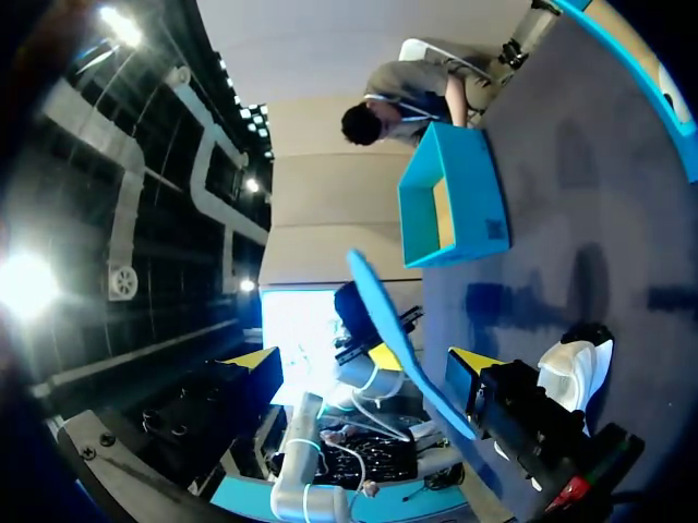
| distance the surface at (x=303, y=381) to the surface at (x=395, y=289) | 1.15 m |
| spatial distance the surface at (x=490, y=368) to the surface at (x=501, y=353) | 0.46 m |
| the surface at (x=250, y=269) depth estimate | 5.21 m |
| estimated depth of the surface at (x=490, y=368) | 0.08 m |
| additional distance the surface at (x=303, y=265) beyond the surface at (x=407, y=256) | 1.30 m |
